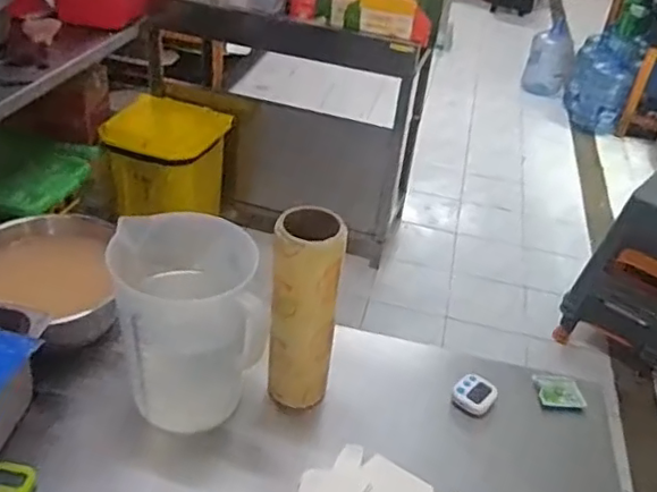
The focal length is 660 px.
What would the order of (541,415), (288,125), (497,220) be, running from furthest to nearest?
(497,220), (288,125), (541,415)

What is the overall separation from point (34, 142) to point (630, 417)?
2.064 m

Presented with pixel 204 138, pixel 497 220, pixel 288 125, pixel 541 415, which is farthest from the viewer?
pixel 497 220

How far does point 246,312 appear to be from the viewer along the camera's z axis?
0.890m

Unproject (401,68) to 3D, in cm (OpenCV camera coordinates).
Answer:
(23.6, -57.8, 213.8)

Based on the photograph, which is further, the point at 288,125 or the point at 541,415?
the point at 288,125

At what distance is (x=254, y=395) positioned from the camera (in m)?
1.009

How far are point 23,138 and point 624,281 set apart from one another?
6.489ft

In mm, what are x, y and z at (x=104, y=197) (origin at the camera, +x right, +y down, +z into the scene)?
(-769, -166, 2234)

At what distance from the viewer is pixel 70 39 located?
84.66 inches

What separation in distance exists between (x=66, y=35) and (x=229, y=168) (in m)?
0.828

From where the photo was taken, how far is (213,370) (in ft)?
3.025

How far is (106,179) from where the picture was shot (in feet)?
7.226

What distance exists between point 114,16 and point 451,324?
5.184ft

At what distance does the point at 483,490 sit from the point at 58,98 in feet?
5.642

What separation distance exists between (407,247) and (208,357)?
6.272 feet

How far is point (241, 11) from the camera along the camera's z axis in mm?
2266

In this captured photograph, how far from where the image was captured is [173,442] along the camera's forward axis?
36.86 inches

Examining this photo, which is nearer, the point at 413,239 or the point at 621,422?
the point at 621,422

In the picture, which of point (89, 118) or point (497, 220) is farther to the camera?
point (497, 220)

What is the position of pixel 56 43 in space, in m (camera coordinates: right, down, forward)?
(-0.889, -0.661, 2.116)

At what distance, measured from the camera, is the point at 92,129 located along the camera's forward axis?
222.1 cm

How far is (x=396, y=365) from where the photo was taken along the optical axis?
41.97 inches
